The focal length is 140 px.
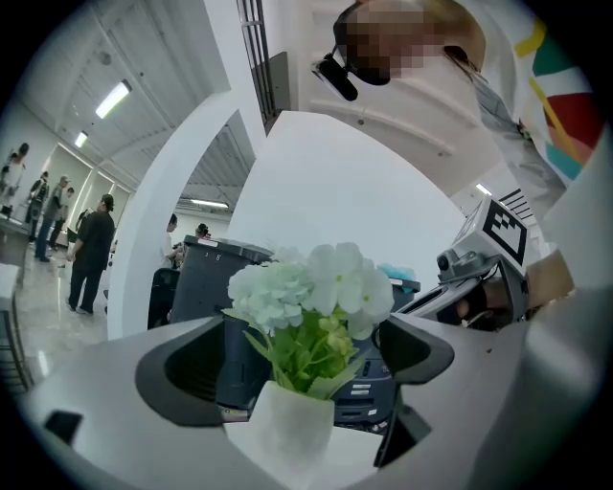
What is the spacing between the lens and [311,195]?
1691mm

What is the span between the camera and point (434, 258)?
1618 millimetres

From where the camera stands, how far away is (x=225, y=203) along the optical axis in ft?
10.946

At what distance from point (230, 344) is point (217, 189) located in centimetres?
377.9

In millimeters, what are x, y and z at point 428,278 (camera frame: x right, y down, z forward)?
(1611, 416, 1562)

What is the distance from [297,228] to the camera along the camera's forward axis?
1.594m

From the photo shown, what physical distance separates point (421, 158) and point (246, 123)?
680.9 cm

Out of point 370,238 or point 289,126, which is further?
point 289,126

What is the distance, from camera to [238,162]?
2224 millimetres

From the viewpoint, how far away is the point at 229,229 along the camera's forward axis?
1.555 meters

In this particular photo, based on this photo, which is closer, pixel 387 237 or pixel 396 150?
pixel 387 237

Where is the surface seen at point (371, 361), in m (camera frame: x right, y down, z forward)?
(0.326, 0.580, 0.583)

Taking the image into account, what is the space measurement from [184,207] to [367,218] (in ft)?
18.958

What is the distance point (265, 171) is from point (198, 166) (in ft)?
6.463

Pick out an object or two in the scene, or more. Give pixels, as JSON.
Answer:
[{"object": "small white vase", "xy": [295, 422]}]

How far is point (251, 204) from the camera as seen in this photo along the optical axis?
163.3 cm

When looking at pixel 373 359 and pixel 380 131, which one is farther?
pixel 380 131

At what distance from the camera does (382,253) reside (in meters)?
1.599
